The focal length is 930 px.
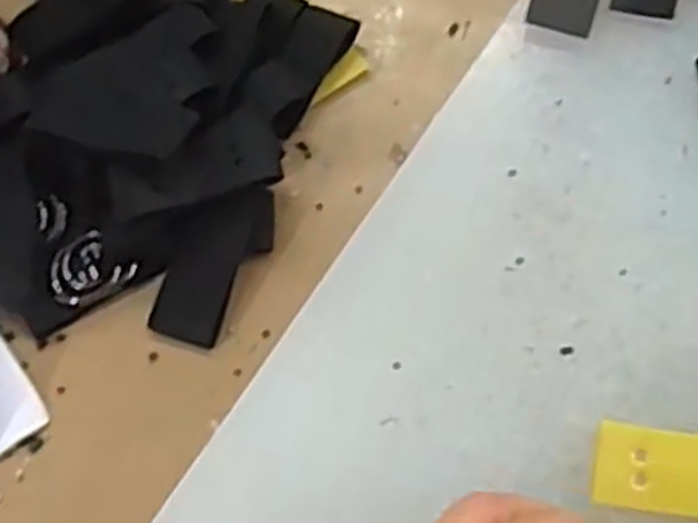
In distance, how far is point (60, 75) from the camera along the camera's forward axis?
0.387 metres

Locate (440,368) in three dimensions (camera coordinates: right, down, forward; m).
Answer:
(0.030, 0.035, 0.306)

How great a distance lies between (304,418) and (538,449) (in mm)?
75

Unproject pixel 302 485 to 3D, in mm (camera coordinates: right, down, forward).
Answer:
(-13, 69, 299)

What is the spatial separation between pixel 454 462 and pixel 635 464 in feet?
0.186

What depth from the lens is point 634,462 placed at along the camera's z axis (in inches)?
11.21

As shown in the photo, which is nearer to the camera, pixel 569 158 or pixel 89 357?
pixel 569 158

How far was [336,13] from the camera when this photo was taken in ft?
1.335

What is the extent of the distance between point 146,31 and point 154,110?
0.046 meters

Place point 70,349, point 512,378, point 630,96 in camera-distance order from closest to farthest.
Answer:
1. point 512,378
2. point 630,96
3. point 70,349

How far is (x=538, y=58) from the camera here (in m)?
0.345

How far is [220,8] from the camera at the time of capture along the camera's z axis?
40.2 centimetres

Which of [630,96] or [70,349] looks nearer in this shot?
[630,96]

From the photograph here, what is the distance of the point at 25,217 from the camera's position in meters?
0.377

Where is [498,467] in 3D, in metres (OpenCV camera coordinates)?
(0.047, 0.065, 0.293)

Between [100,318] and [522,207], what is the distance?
0.164 metres

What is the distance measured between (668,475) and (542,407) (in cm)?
4.4

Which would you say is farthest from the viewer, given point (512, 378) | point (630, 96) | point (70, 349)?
point (70, 349)

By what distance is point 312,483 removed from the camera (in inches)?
11.77

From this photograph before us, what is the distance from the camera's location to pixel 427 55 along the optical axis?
39.5 centimetres

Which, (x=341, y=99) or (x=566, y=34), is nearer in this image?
(x=566, y=34)

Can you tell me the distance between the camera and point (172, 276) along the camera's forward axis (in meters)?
0.363

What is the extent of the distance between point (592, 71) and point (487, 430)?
0.140 meters
